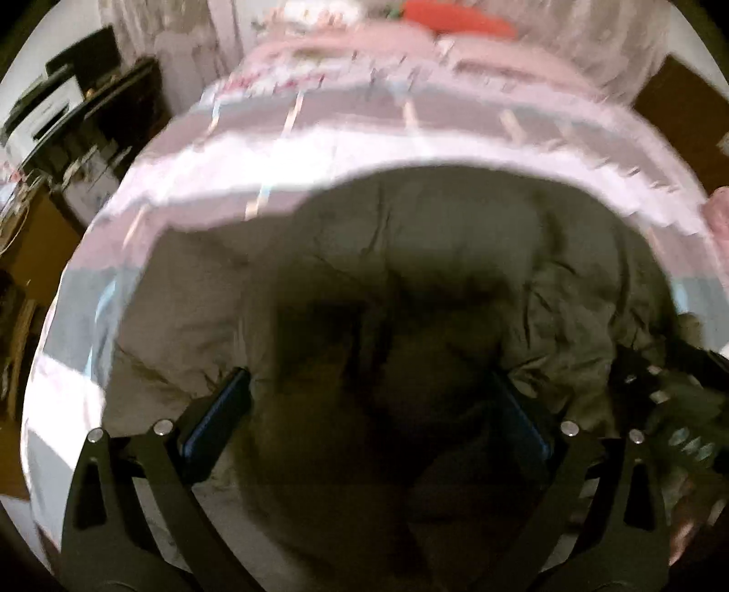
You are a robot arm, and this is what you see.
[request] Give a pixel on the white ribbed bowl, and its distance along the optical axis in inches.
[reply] I can't find the white ribbed bowl in this picture.
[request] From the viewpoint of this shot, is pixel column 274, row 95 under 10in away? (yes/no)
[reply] no
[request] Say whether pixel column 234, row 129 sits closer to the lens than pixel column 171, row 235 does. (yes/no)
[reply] no
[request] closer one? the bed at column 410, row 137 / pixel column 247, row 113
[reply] Going with the bed at column 410, row 137.
